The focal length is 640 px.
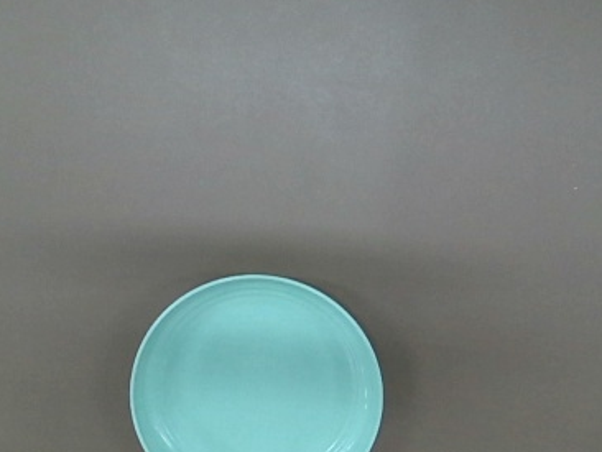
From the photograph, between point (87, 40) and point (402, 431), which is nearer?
point (87, 40)

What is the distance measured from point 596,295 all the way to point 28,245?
0.46 metres

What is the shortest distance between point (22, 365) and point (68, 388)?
4.2 cm

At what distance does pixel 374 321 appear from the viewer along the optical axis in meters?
0.52

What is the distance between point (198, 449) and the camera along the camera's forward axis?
20.41 inches

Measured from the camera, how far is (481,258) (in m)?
0.51

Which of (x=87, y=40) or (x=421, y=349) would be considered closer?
(x=87, y=40)

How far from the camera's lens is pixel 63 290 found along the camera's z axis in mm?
509

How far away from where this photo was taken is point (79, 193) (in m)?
0.50

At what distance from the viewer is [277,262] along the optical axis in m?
0.51

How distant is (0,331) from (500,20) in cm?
46.6

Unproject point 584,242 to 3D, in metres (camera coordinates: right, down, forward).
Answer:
(0.224, 0.013, 0.509)

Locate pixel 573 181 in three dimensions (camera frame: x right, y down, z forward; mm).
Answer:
(213, -35, 504)

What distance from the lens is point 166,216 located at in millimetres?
503

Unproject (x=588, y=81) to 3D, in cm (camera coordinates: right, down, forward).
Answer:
(22.0, -11.1, 49.5)

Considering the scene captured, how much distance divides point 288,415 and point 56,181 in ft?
0.87

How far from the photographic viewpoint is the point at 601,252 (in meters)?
0.51

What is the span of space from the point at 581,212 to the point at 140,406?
1.246 feet

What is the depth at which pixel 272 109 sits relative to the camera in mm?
494

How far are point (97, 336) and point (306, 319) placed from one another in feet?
0.56
